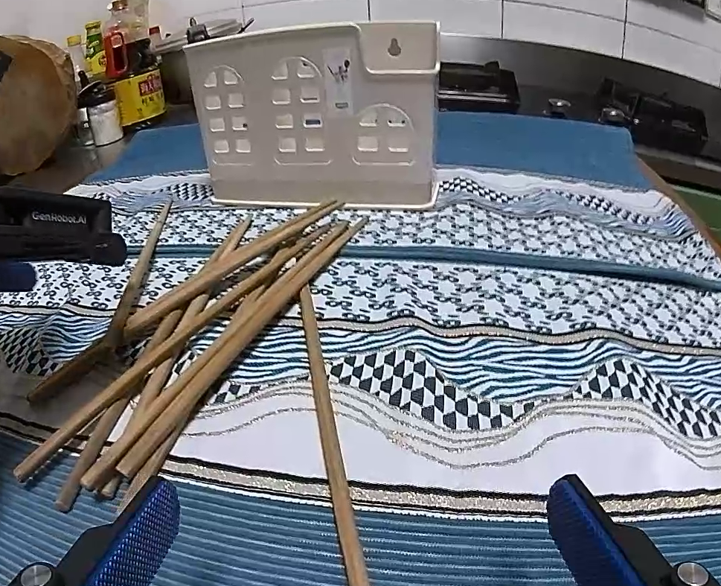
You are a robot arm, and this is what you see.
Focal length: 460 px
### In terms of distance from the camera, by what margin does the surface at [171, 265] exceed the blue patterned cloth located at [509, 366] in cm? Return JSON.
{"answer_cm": 10}

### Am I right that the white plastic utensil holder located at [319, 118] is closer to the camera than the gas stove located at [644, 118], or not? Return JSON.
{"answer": true}

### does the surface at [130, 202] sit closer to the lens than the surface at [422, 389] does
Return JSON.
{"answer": false}

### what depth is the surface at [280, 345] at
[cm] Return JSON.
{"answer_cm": 23}

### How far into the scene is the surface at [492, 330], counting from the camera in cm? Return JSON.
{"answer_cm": 23}

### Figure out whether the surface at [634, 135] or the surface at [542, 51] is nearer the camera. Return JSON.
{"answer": "surface at [634, 135]"}

